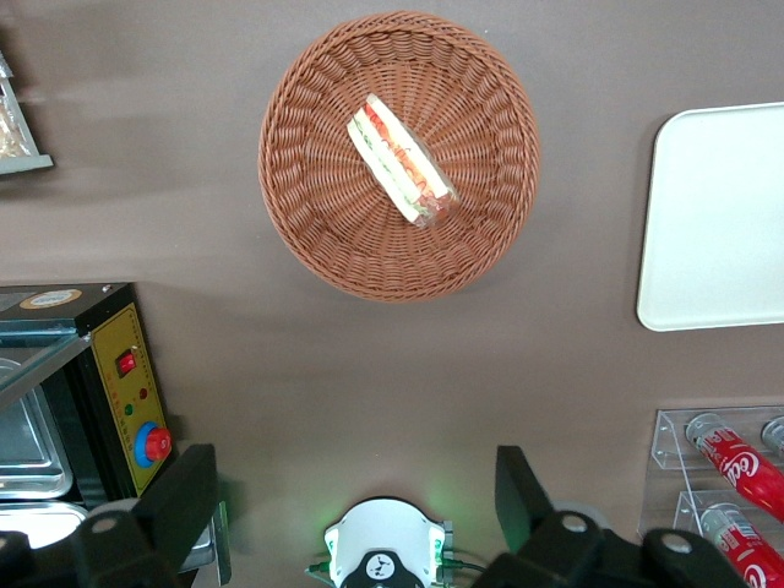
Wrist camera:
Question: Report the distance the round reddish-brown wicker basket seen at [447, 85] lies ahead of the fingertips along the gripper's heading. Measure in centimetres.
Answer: 37.9 centimetres.

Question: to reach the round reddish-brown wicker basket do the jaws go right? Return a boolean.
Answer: True

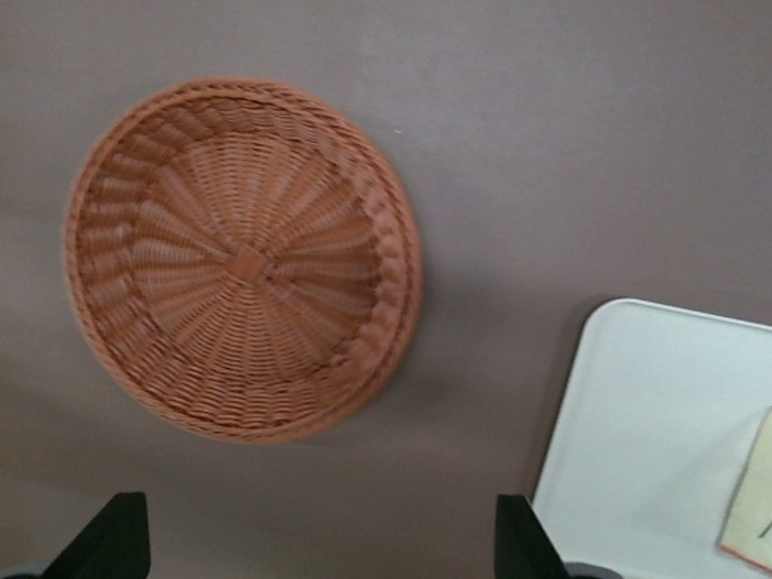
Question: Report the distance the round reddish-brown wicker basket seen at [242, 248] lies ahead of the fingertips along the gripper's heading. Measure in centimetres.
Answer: 35.1 centimetres.

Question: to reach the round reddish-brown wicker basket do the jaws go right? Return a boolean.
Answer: False

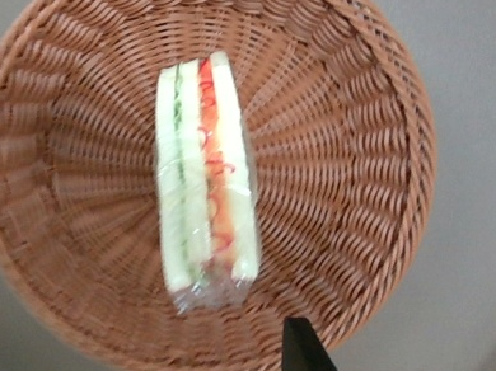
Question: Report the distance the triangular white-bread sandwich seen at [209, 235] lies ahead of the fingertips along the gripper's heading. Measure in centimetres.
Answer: 8.7 centimetres.

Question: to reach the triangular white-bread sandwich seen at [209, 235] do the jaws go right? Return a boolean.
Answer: True

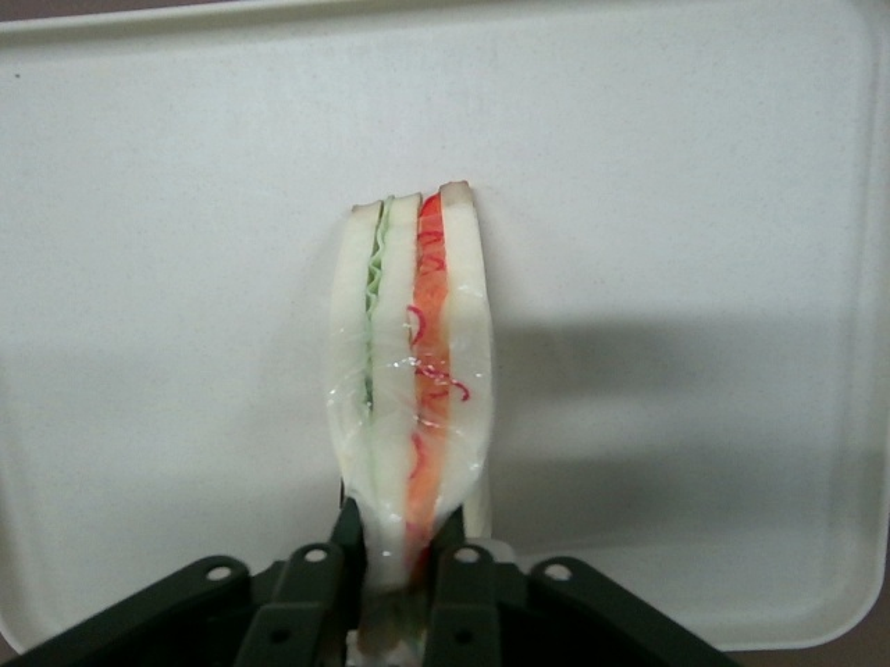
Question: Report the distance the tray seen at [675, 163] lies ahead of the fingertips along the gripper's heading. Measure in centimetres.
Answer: 5.5 centimetres.

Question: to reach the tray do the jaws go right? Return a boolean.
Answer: True

